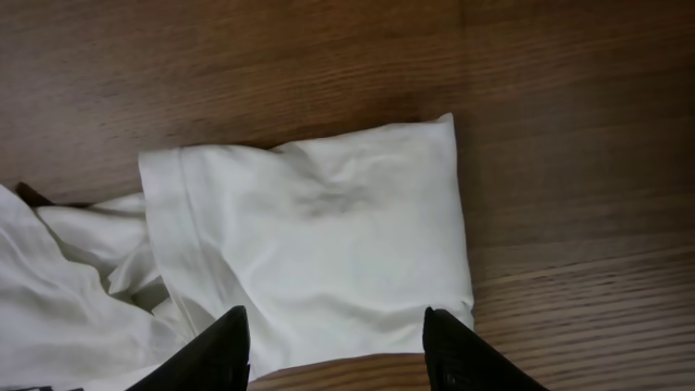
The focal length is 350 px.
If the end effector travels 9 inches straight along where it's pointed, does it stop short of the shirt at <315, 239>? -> No.
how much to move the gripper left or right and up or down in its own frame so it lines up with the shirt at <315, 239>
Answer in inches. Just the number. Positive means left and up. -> 0.7, -1.8
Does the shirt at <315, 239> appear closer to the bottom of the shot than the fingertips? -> No.
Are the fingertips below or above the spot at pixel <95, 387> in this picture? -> Above.
